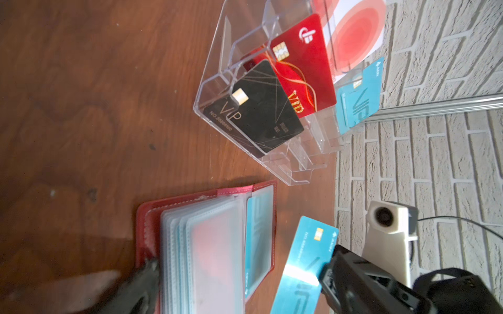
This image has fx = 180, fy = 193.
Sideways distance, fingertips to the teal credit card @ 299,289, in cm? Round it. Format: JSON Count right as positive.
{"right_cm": 5}
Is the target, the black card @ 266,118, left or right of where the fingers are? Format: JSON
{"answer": "right"}
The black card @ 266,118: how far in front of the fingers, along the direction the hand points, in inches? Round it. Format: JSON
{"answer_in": 3}
